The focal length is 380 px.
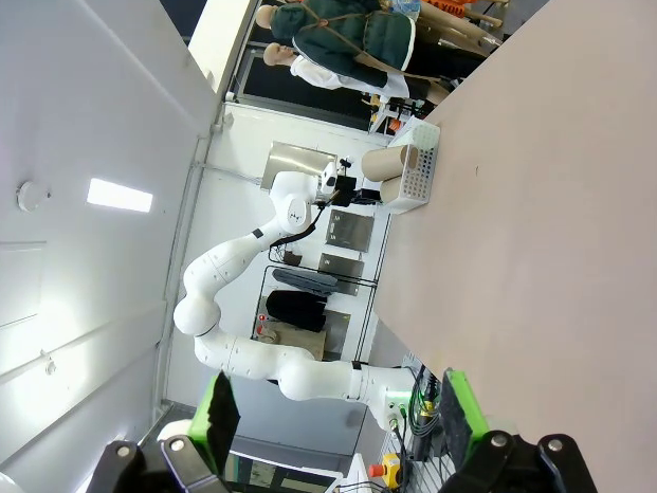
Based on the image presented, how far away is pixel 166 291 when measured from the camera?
408.3 centimetres

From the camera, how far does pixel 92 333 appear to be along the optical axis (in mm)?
2524

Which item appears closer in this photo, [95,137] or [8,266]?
[8,266]

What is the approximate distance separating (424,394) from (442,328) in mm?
373

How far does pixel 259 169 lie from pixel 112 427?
10.551ft

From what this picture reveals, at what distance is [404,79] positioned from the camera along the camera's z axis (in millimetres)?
2255

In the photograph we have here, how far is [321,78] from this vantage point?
2244mm

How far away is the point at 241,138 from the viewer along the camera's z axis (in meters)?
4.338

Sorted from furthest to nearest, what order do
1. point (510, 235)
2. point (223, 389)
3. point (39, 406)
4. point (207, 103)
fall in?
point (207, 103)
point (39, 406)
point (510, 235)
point (223, 389)

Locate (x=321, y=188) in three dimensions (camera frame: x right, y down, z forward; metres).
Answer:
(-0.020, -0.158, 1.052)

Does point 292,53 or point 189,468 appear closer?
point 189,468

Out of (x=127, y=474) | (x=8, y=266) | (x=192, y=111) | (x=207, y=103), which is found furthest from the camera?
(x=207, y=103)

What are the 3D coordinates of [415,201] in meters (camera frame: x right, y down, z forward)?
(0.198, -0.104, 0.866)

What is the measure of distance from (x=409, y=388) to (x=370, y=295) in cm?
327.1

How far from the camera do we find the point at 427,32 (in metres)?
2.028

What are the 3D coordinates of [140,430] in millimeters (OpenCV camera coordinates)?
(-2233, 2136, 3806)

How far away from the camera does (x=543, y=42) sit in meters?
0.433

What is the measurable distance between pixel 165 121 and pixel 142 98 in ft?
1.812

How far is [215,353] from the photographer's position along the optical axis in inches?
37.98

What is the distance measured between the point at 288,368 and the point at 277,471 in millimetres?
325

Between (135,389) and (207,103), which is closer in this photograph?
(135,389)

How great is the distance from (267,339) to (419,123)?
3.590 m

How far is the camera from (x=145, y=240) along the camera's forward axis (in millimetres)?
3294
